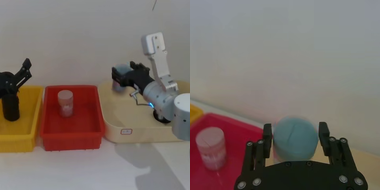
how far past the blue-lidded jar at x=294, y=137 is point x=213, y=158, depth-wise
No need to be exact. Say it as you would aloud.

fifteen centimetres

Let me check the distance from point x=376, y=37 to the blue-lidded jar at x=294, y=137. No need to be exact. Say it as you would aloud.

twenty-four centimetres

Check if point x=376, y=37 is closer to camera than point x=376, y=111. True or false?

true

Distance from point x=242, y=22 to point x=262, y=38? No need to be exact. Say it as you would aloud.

five centimetres

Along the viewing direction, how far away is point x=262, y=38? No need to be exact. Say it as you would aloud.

thirty-four centimetres

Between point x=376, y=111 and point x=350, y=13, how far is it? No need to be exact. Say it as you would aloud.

twenty-one centimetres

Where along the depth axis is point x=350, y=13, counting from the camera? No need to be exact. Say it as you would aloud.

twenty-six centimetres

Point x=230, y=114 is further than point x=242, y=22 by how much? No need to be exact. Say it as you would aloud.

fourteen centimetres

